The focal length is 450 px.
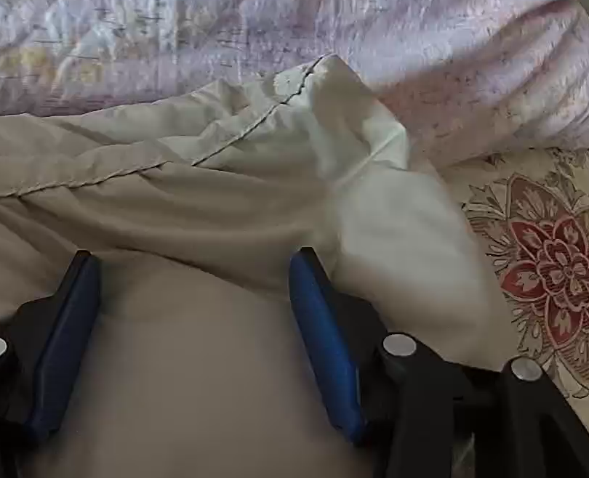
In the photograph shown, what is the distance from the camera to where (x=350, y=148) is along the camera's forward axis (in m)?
0.136

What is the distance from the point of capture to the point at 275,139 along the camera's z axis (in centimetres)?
13.7

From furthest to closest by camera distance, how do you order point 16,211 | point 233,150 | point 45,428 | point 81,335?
point 233,150 → point 16,211 → point 81,335 → point 45,428

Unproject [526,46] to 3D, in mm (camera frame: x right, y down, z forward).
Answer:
(146, -104, 227)

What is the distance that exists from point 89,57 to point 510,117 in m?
0.239

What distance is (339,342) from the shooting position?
0.286 ft

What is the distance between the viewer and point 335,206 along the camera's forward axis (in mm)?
135

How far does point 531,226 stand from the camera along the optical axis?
263mm

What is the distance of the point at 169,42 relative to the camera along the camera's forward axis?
0.180 m

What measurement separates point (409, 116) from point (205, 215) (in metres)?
0.137

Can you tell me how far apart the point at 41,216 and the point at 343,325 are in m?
0.090

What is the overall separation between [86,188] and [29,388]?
7.5 centimetres

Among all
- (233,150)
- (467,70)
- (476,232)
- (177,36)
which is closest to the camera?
(233,150)

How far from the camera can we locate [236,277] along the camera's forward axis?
0.428ft

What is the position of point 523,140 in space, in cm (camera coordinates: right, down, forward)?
(15.6, -5.6, 26.9)

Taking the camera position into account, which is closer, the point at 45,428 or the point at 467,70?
the point at 45,428

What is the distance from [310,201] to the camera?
0.136 metres

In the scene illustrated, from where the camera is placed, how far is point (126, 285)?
117mm

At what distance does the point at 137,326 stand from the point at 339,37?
0.158 m

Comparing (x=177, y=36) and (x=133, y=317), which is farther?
(x=177, y=36)

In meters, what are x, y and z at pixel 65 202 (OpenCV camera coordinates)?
(-0.066, -0.009, 0.119)

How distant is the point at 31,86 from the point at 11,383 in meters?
0.164

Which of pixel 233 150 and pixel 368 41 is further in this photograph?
pixel 368 41
